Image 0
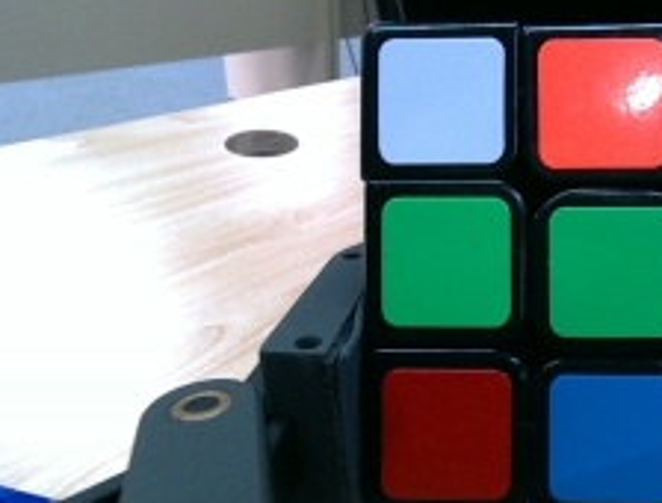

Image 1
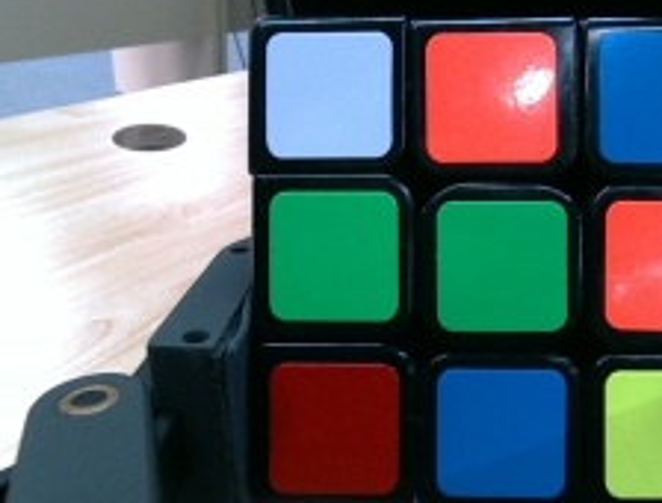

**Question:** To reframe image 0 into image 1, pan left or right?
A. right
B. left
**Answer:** A. right

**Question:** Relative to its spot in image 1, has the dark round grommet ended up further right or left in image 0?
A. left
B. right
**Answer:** B. right

